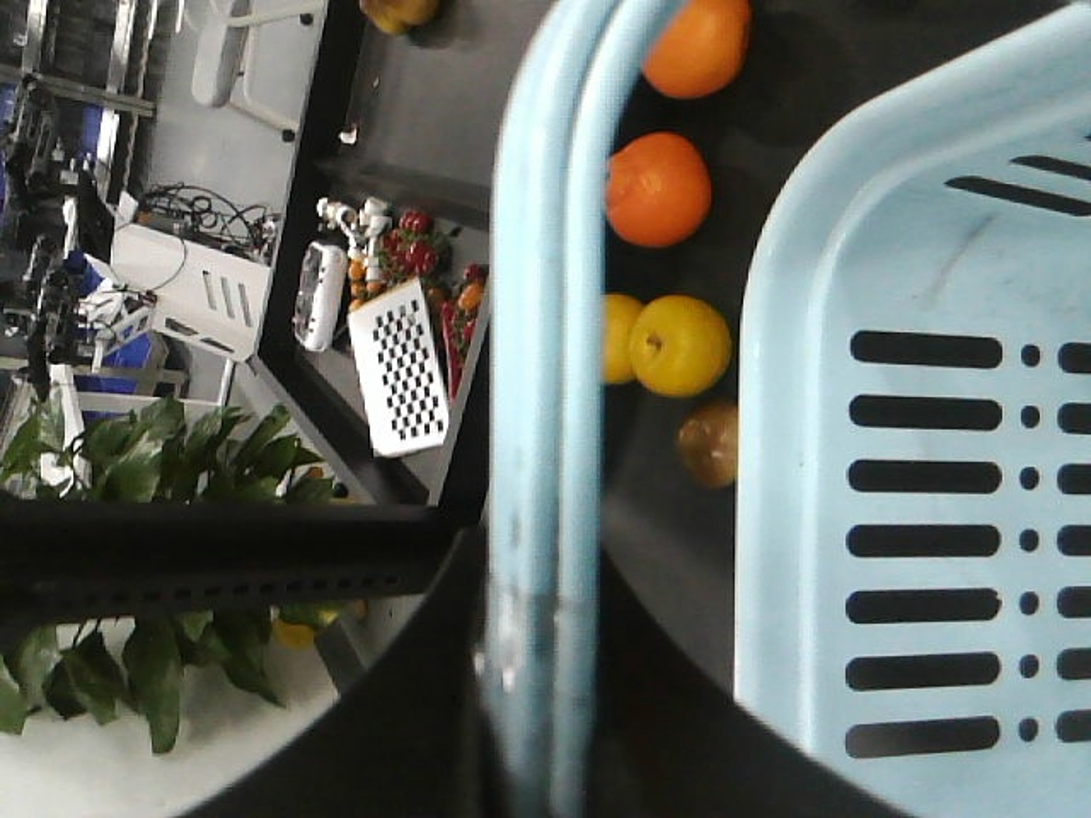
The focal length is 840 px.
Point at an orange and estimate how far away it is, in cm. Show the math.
Location: (660, 179)
Opposite edges: (658, 132), (658, 246)
Apparent size = 246 - 132 = 114 px
Real size ≈ 9.3 cm
Distance from the camera = focal length · real size / apparent size = 840 · 9.3 / 114 = 68.5 cm
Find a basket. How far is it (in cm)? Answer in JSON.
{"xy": [914, 544], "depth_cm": 22.1}
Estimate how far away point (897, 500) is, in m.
0.22
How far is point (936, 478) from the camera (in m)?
0.22
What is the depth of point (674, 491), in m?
0.73
